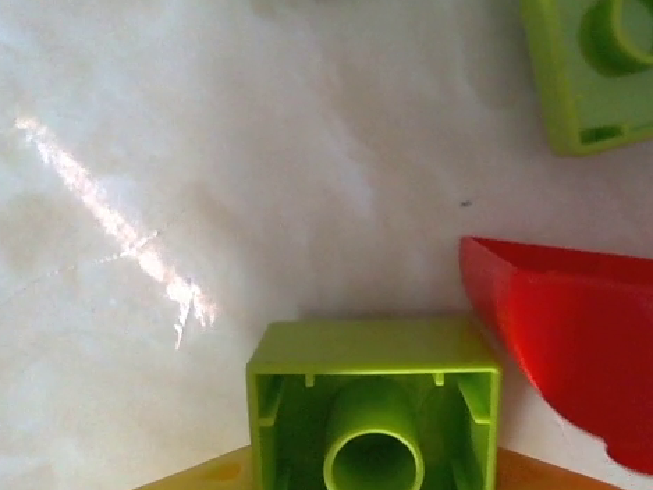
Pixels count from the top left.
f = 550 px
From this vantage point, how far off is the red brick near (642, 361) in centimetres? Just the number.
5.9

What's the distance from my viewpoint to the spot at pixel (455, 439) in centimetres? Just the number.
8.3

For this image, determine the depth of the lime green brick near (375, 458). Measure in centimetres. Just the number.
8.1

Estimate the camera's range to the spot at pixel (197, 201). Measure in centimetres. Just the number.
9.1

Give me the range from the camera to the spot at pixel (269, 249). Measure in centimetres. Just the number.
9.1

Using depth, how far is the red brick near (642, 361) from the lime green brick near (375, 458) in centimetres? Just the number.
4.1

What's the depth to the spot at pixel (617, 187) in centimetres? Just the number.
8.6

